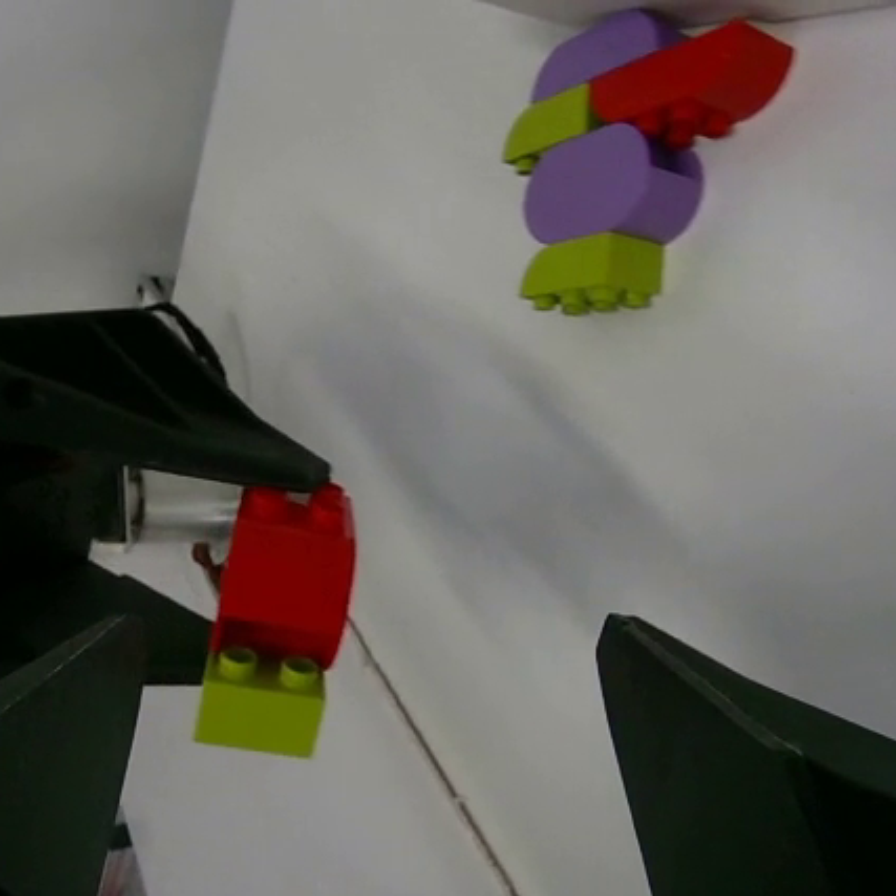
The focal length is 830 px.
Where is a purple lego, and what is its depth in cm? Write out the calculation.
Pixel: (607, 179)
Opposite edges: (529, 183), (701, 183)
Span in the image = 701 − 529 = 172 px
True span ≈ 6.6 cm
Distance = focal length × true span / span in the image = 830 × 6.6 / 172 = 31.8 cm
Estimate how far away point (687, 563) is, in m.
0.307
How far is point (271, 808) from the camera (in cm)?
59.9
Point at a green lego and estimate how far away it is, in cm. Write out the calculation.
Pixel: (261, 704)
Opposite edges: (201, 692), (321, 710)
Span in the image = √((321 − 201)² + (710 − 692)²) = 121 px
True span ≈ 3.1 cm
Distance = focal length × true span / span in the image = 830 × 3.1 / 121 = 21.3 cm
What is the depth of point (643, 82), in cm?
28.4
